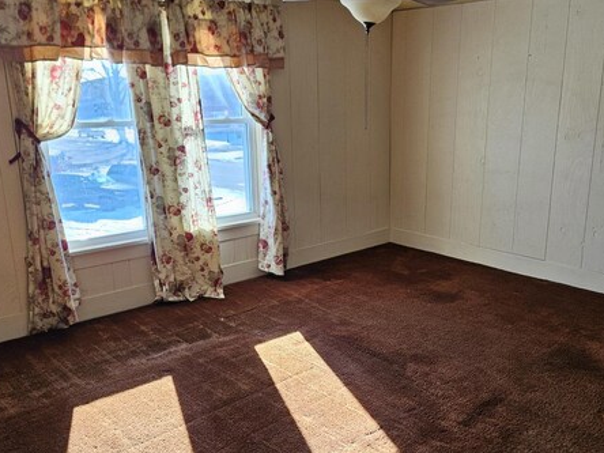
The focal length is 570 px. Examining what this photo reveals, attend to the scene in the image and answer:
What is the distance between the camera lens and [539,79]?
4514 mm

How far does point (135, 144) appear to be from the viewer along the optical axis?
164 inches

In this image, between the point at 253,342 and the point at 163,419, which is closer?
the point at 163,419

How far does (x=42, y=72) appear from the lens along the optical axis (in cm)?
369

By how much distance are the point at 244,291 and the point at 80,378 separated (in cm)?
157

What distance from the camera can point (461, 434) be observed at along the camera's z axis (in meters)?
2.62

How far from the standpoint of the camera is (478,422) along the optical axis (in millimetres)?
2713

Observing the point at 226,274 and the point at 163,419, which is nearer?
the point at 163,419

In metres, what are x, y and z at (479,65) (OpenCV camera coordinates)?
(1.55, -1.40, 4.91)

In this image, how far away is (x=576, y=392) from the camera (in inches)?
116

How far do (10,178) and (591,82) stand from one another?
13.4ft

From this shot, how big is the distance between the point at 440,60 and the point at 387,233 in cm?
181

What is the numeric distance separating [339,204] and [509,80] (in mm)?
1881

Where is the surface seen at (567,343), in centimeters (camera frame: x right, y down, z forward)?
(169, 75, 351)

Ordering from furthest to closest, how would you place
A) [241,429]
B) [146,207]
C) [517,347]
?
[146,207] > [517,347] > [241,429]

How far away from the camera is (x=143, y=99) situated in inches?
159

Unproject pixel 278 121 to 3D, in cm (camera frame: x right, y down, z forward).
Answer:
(-19, -88, 488)

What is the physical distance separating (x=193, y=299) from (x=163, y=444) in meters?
1.83

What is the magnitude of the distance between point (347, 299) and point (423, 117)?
2.10 meters

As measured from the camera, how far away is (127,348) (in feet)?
12.1

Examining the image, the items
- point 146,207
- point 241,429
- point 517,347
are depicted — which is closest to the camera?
point 241,429

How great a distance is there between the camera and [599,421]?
2.68m

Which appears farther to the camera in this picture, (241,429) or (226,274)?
(226,274)
